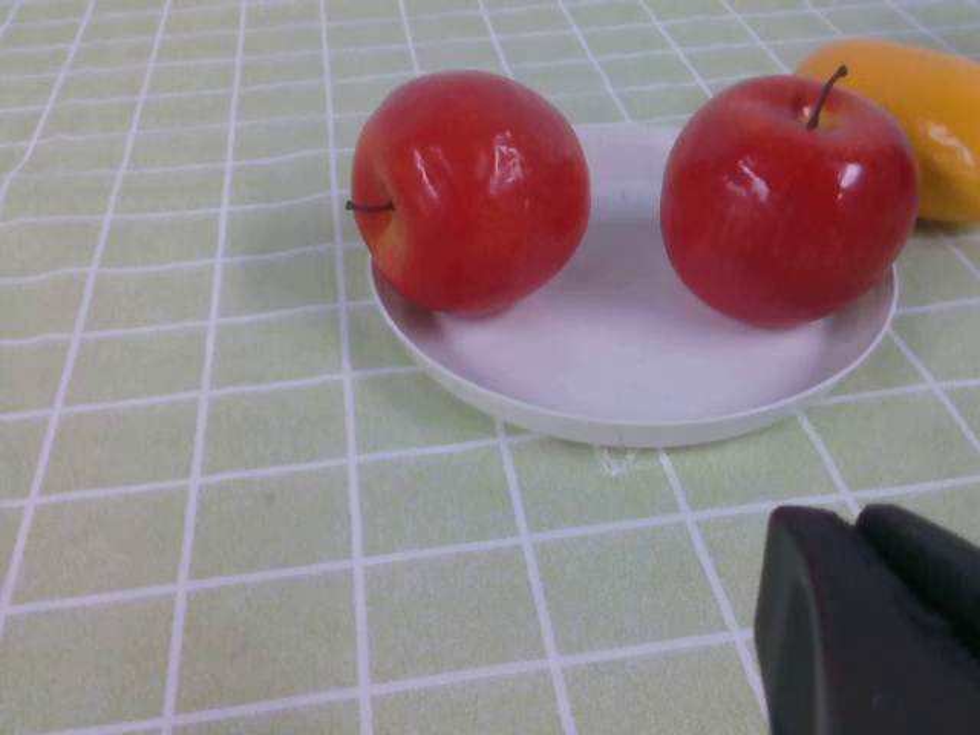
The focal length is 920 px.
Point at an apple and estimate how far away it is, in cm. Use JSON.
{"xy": [470, 198], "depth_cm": 28.1}
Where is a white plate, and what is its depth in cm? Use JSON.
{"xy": [610, 359], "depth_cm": 31.8}
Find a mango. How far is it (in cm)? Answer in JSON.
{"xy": [927, 88], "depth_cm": 36.3}
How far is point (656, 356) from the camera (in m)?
0.319
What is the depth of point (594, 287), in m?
0.349
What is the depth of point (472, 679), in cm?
23.5
